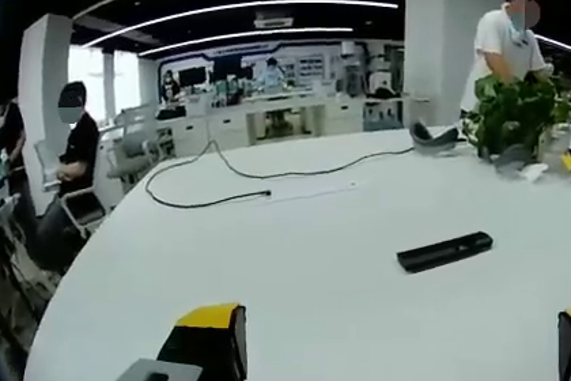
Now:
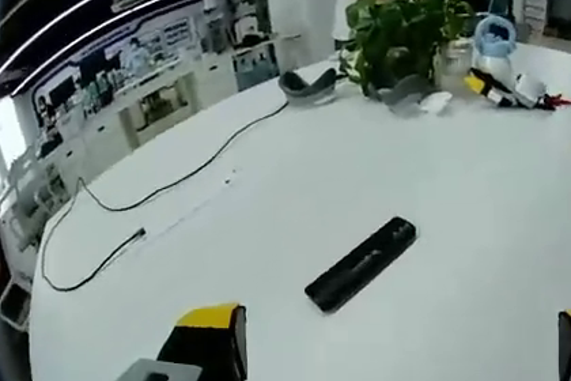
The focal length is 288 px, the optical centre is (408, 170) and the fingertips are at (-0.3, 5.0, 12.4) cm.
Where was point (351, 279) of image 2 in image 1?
[436, 257]
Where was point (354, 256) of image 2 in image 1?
[442, 245]
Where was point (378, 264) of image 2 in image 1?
[459, 255]
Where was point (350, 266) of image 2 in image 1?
[437, 249]
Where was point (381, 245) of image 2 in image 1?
[465, 243]
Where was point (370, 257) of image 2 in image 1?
[455, 249]
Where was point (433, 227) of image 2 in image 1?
[506, 245]
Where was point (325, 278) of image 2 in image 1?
[417, 251]
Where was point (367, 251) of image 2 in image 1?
[454, 245]
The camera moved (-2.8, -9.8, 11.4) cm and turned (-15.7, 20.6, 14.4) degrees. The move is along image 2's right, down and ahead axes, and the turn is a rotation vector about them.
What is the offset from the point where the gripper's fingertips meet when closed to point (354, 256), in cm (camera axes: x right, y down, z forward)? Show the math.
Same point in image 1: (442, 245)
Lens distortion: small
Corrected for the turn = (442, 245) rotated by (15.7, -20.6, -14.4) degrees = (346, 167)
Parallax in y = 167 - 256 = -89 px
Pixels from centre = 167 - 170 = -3 px
Depth = (focal length * move down - pixels from centre * move ahead) / parallax = (288 * (-9.8) - (-3) * 11.4) / (-89) = (-2822.4 - (-34.2)) / (-89) = -2788.2 / (-89) = 31.3 cm
Right of the camera ~ -6.1 cm
Down from the camera ~ 9.8 cm
From the fingertips = (right, down, depth) - fingertips = (-6.1, 9.8, 31.3) - (-0.3, 5.0, 12.4) = (-5.8, 4.8, 18.9) cm
Would the fingertips close on that exact spot? no
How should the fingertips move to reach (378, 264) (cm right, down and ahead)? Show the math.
Same point in image 1: (459, 255)
Lens distortion: small
Corrected for the turn = (459, 255) rotated by (15.7, -20.6, -14.4) degrees = (364, 172)
Parallax in y = 172 - 264 = -92 px
Pixels from centre = 172 - 170 = 2 px
Depth = (focal length * move down - pixels from centre * move ahead) / parallax = (288 * (-9.8) - 2 * 11.4) / (-92) = (-2822.4 - 22.8) / (-92) = -2845.2 / (-92) = 30.9 cm
Right of the camera ~ -3.3 cm
Down from the camera ~ 10.5 cm
From the fingertips = (right, down, depth) - fingertips = (-3.3, 10.5, 30.9) - (-0.3, 5.0, 12.4) = (-3.0, 5.5, 18.5) cm
Would the fingertips close on that exact spot? no
